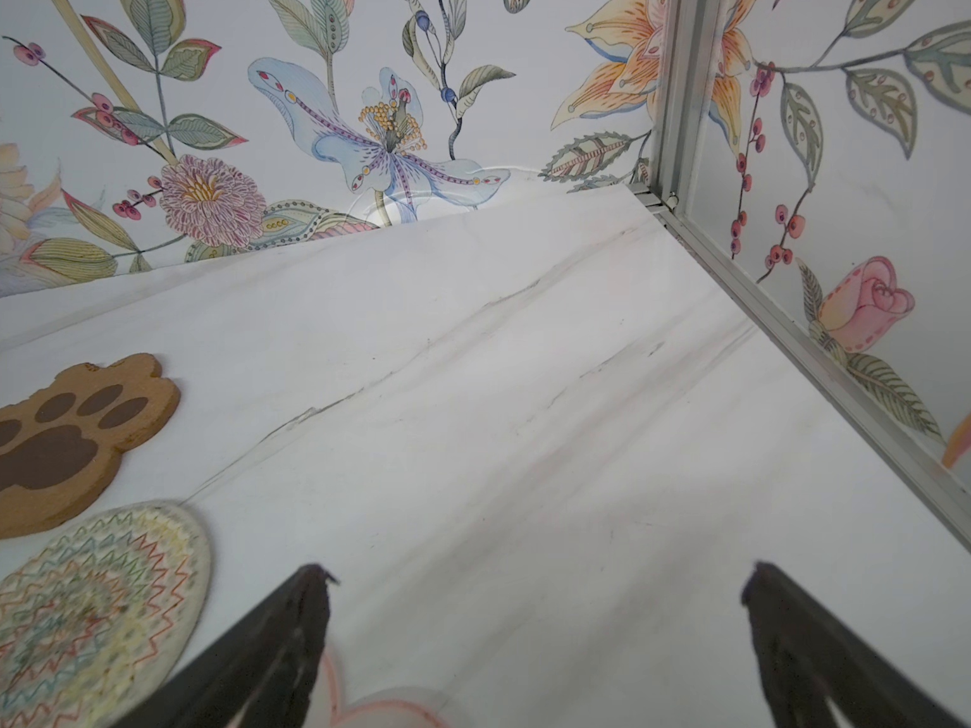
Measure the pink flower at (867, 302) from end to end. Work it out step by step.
Physical size ≈ 5.6 cm
Edges: (831, 335), (895, 278)
Apparent size = √((895 − 831)² + (335 − 278)²) = 86 px
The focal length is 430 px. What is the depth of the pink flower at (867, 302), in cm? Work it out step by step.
Distance = focal length × physical size ÷ apparent size = 430 × 5.6 ÷ 86 = 28.0 cm
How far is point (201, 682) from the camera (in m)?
0.063
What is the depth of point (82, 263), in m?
0.419
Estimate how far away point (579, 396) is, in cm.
24.8
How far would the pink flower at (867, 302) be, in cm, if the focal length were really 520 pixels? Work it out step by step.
Distance = focal length × physical size ÷ apparent size = 520 × 5.6 ÷ 86 = 33.9 cm
